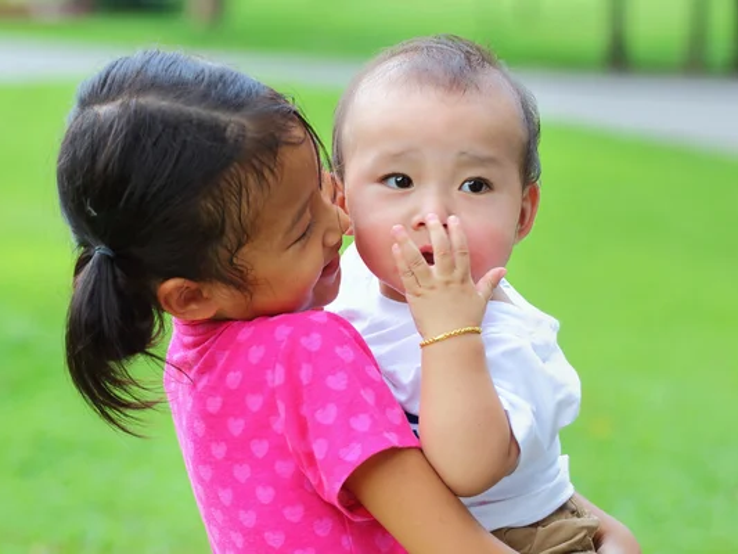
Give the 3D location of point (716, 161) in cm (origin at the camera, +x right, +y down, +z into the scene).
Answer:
(344, -114, 1313)

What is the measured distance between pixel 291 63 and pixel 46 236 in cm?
1177

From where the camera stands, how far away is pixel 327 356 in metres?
1.86

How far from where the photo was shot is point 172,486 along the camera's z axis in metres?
5.50

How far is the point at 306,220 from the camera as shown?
1.95 meters

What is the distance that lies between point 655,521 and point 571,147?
852cm

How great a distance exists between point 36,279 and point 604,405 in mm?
3721

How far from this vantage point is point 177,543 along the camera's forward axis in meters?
4.89

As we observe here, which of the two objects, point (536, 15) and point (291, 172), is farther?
point (536, 15)

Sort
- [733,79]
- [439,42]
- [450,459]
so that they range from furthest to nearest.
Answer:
1. [733,79]
2. [439,42]
3. [450,459]

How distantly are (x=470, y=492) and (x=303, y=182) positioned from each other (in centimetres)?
50

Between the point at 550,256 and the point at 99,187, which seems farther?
the point at 550,256

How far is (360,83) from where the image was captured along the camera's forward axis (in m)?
2.18

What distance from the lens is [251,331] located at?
6.31 feet

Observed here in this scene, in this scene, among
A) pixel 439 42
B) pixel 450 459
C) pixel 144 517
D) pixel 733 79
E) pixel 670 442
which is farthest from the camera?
pixel 733 79

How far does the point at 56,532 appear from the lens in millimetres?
4940

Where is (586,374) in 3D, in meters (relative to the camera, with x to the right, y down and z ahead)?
(1.15, 0.52, 7.04)

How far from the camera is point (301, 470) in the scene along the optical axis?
1909 millimetres

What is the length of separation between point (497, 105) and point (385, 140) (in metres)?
0.18

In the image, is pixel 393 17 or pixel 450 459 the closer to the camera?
pixel 450 459

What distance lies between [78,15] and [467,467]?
29266 mm

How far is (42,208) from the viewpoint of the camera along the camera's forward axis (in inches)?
413

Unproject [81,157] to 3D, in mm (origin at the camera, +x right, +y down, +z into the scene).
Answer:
(-405, -169, 1873)
